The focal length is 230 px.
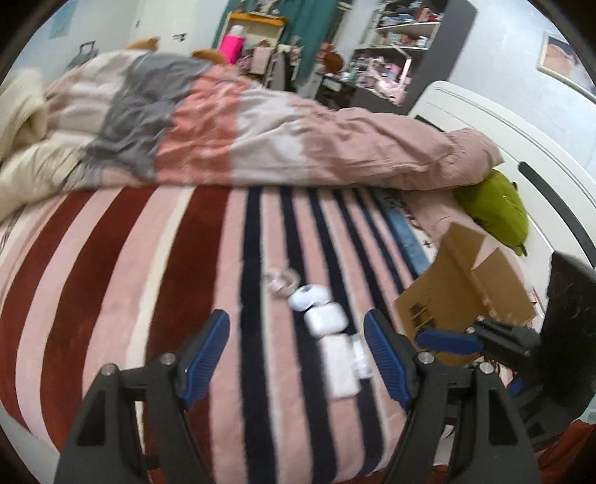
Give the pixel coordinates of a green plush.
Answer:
(495, 209)

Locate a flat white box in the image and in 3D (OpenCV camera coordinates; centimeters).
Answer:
(339, 367), at (5.1, 13.9, 24.7)

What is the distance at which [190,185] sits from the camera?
407 mm

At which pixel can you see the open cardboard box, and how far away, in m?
[466, 298], 0.212 m

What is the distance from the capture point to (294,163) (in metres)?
0.456

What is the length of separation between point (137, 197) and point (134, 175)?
5.5 centimetres

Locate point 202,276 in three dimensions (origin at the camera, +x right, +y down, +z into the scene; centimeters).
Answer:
(-12.6, 3.3, 28.5)

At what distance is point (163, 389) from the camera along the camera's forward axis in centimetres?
5.5

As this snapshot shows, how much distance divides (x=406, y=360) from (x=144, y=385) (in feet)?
0.322

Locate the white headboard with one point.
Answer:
(522, 142)

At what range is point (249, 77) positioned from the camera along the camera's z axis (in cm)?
189.5

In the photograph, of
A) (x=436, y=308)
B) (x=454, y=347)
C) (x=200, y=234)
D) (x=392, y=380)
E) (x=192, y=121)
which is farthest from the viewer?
(x=192, y=121)

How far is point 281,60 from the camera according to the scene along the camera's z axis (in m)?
1.338

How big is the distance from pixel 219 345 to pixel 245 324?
0.567ft

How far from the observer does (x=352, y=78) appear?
4.319 feet

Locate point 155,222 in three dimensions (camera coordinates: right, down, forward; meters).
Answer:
(-0.228, -0.047, 0.315)

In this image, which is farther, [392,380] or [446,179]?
[446,179]

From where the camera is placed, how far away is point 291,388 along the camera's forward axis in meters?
0.225

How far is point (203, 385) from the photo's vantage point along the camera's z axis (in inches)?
2.89

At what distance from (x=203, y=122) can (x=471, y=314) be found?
0.537 m

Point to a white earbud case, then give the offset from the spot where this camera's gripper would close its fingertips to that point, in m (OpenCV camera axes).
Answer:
(325, 319), offset (0.037, 0.054, 0.161)

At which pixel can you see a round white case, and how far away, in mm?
(309, 297), 315 mm

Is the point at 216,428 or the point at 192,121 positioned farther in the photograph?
the point at 192,121
